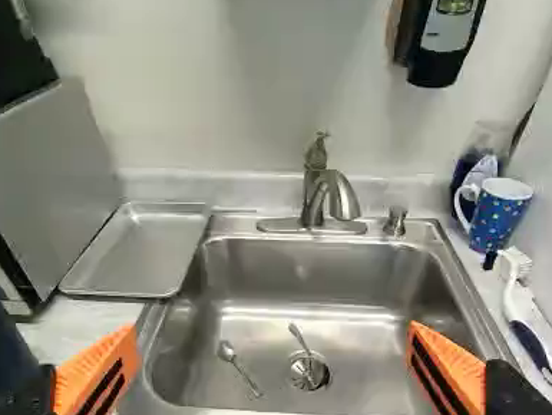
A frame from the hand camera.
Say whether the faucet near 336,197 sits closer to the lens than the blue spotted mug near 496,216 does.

Yes

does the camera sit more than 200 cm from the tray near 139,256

No

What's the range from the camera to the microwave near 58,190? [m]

About 0.631 m

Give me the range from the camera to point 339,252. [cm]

About 79.2 cm

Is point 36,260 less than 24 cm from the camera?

No

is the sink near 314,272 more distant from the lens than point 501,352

Yes

